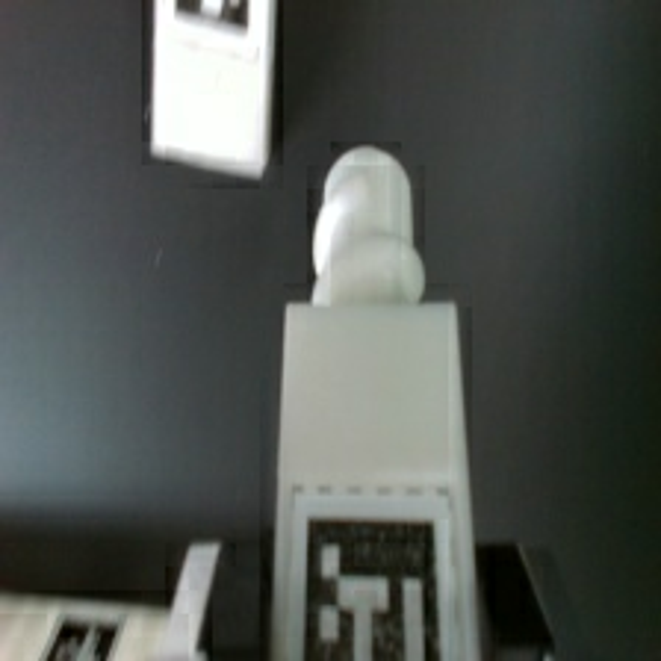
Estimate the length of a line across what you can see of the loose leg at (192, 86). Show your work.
Actual size ~ 3.2 cm
Edge pixels: (151, 85), (268, 90)
Size in pixels = sqrt((268 - 151)**2 + (90 - 85)**2) = 117 px
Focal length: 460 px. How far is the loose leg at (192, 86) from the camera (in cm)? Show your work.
Depth = focal length * actual size / size in pixels = 460 * 3.2 / 117 = 12.6 cm
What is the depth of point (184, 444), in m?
0.17
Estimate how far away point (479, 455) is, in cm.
18.5
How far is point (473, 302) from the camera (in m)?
0.18
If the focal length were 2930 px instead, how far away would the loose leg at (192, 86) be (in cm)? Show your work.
Depth = focal length * actual size / size in pixels = 2930 * 3.2 / 117 = 80.1 cm
